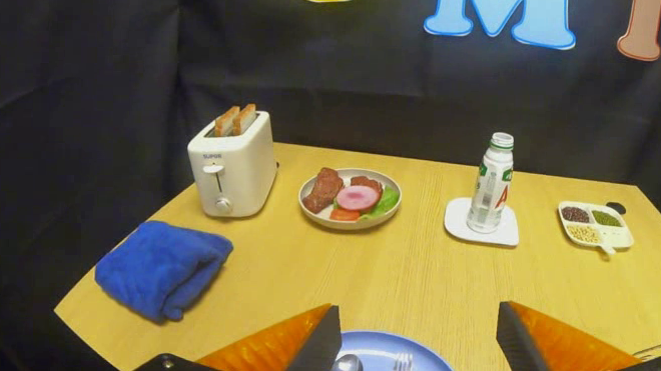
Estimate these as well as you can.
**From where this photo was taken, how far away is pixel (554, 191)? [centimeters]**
I'd say 56.1 centimeters.

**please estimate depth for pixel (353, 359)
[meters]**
I'd estimate 0.292 meters.

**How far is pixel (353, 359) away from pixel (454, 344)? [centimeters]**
roughly 12.0 centimeters

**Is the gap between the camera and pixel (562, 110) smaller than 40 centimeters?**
No.

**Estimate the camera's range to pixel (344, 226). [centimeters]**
Its depth is about 50.3 centimeters.

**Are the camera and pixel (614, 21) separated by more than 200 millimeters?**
Yes.

